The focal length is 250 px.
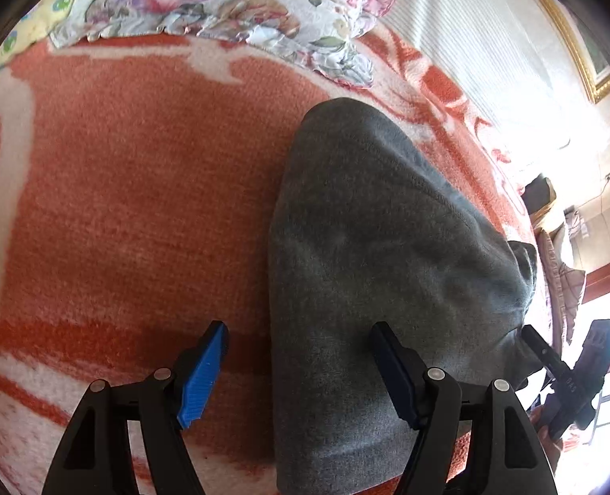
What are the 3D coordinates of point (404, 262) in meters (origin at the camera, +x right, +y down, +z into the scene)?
(0.057, 0.008, 0.133)

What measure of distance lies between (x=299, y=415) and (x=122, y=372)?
96 mm

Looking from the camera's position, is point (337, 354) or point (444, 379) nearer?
point (444, 379)

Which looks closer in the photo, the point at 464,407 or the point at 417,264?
the point at 464,407

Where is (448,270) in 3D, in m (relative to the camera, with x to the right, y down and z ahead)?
(0.094, 0.014, 0.141)

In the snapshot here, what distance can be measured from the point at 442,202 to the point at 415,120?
0.856 feet

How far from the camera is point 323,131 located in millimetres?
138

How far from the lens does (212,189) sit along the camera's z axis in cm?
14.7

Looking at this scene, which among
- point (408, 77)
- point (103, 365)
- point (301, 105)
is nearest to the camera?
point (103, 365)

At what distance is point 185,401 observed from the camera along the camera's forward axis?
0.059 meters

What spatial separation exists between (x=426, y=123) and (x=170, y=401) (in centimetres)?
43.1

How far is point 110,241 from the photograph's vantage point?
10.9 centimetres

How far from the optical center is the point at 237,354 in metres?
0.125

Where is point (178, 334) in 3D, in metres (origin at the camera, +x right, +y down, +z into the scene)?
(-0.067, 0.046, 0.113)

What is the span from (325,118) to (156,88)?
0.466ft

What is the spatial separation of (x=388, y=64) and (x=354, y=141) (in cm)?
40.0

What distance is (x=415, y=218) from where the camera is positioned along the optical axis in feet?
0.426

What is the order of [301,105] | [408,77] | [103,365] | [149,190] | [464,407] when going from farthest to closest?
[408,77] → [301,105] → [149,190] → [103,365] → [464,407]

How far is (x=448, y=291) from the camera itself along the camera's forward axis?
138 millimetres

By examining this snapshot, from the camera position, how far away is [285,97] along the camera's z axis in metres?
0.195

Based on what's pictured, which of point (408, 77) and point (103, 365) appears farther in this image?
point (408, 77)

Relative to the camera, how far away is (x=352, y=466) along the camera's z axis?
8.9 cm

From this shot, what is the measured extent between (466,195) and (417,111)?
0.156 metres
